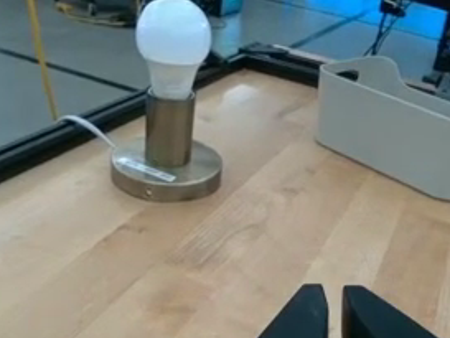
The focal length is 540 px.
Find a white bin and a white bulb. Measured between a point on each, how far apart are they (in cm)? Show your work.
White bin: pixel (434, 144), depth ≈ 50.3 cm
White bulb: pixel (173, 33), depth ≈ 40.2 cm
Offset in the image plane ≈ 23.6 cm
Depth offset = 50.3 − 40.2 = 10.1 cm
Distance = √(offset in the image plane² + depth offset²) = √(23.6² + 10.1²) = 25.7 cm
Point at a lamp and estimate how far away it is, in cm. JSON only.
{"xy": [167, 169], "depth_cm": 46.0}
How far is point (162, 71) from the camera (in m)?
0.418
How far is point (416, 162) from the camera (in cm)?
52.3
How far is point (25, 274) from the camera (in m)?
0.344
